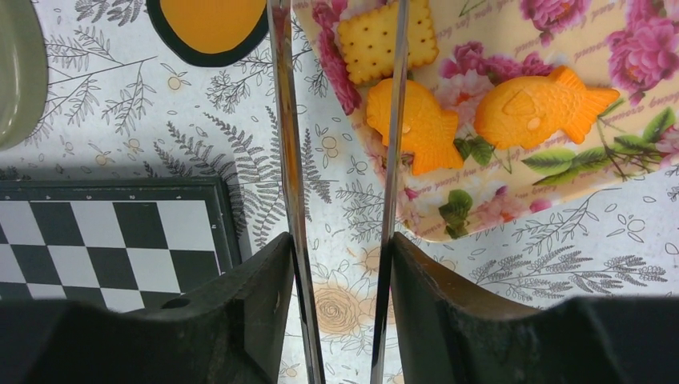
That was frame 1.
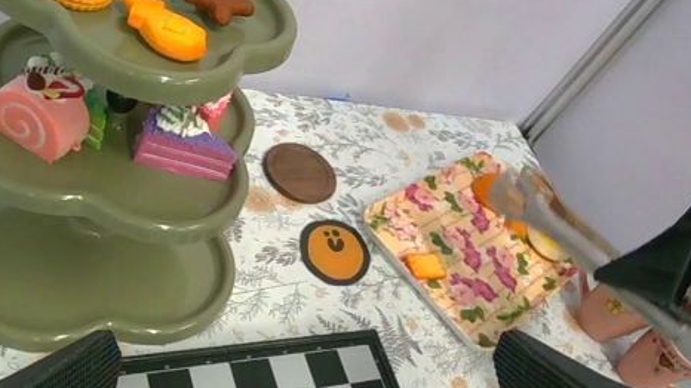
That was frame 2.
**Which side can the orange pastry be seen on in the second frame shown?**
Left.

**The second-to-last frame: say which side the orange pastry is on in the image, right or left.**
Right.

